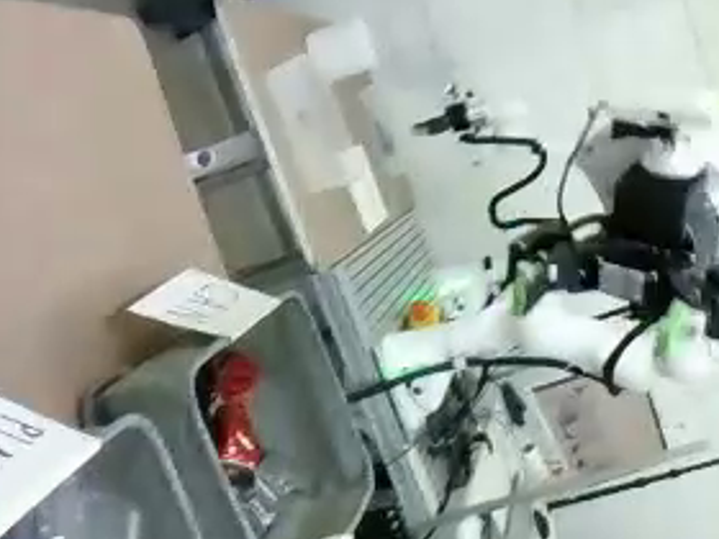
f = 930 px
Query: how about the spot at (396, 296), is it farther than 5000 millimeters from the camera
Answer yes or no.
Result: no
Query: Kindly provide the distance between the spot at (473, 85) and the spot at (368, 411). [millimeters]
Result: The Euclidean distance from the spot at (473, 85) to the spot at (368, 411) measures 1628 millimeters.
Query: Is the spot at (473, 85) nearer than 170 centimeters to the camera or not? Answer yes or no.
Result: no
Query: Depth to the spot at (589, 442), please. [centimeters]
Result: The camera sees the spot at (589, 442) at a depth of 322.1 centimeters.
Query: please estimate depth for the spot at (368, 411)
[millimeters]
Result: The distance from the camera to the spot at (368, 411) is 1944 millimeters.
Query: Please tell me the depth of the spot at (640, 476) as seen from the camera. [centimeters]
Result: The camera sees the spot at (640, 476) at a depth of 309.5 centimeters.
